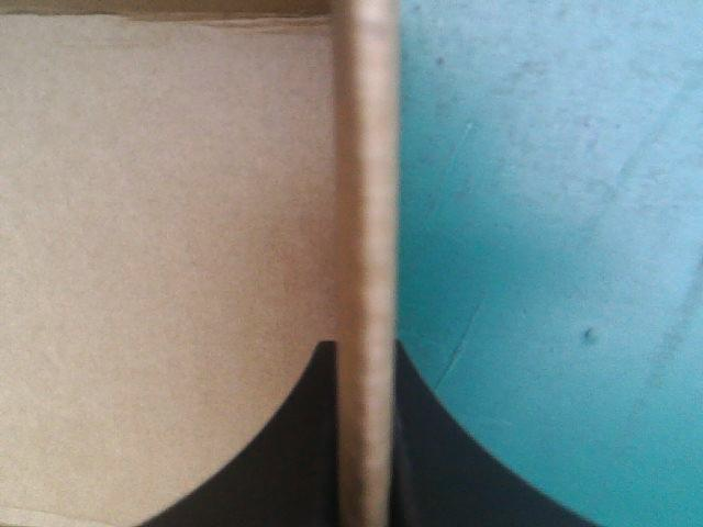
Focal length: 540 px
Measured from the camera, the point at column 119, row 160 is 15.8 centimeters away.
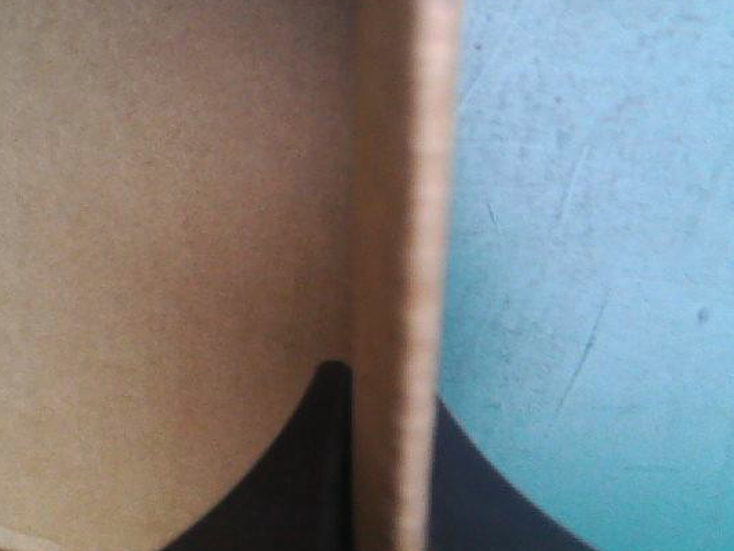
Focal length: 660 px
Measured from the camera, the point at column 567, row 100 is 21.3 centimeters away.
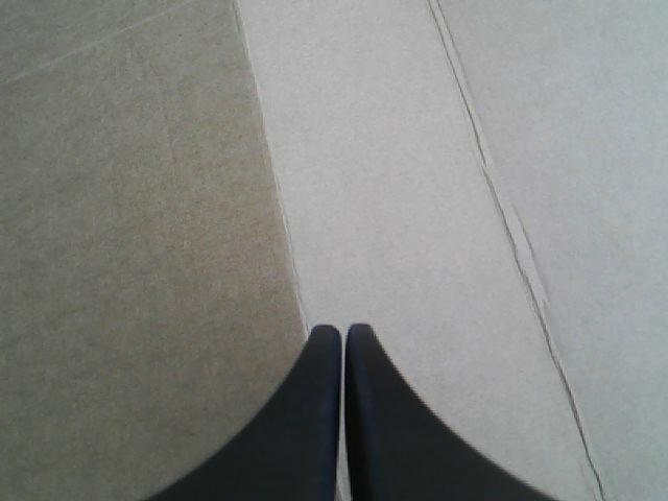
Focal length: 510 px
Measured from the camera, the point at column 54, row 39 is 29.6 centimeters away.
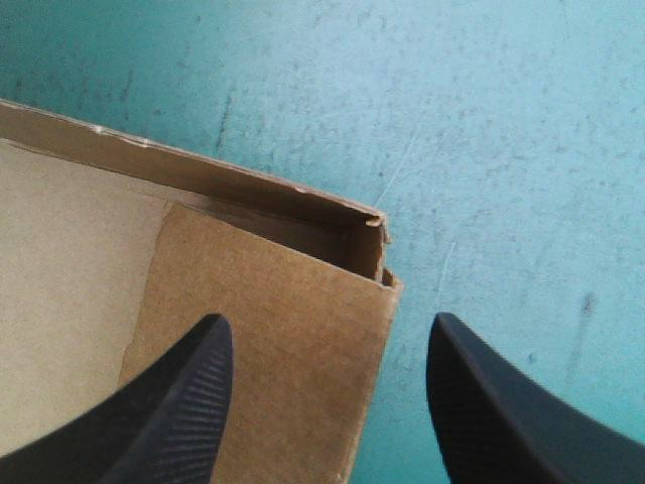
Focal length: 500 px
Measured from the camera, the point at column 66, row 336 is 23.5 centimeters away.
